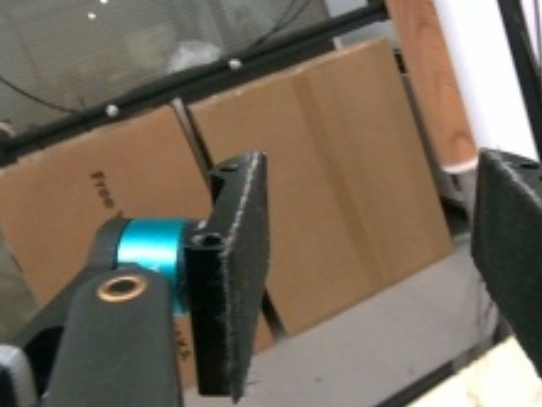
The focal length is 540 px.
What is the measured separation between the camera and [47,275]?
5.690ft

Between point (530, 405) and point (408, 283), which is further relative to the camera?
point (408, 283)

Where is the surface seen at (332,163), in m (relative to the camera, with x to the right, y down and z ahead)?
(0.221, -0.145, 1.883)

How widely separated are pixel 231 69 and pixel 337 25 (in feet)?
0.801

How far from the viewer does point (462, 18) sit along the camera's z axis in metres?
0.162

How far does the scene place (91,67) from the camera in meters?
2.404

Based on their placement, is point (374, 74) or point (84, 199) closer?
point (84, 199)

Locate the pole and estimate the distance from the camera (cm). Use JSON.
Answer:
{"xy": [462, 1], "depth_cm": 15.9}

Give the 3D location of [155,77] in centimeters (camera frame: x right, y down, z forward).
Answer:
(-52.9, -58.8, 249.7)

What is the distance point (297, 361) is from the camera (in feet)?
6.047

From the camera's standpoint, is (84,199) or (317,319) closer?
(84,199)

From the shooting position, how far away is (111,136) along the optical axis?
1.704 metres

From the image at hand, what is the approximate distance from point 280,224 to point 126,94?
0.962 m

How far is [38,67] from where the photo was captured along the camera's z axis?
2339mm

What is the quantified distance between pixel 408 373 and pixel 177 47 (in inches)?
69.23

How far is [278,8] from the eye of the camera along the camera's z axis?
2606mm

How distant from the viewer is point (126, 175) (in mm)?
1737

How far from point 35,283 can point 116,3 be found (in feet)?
4.297
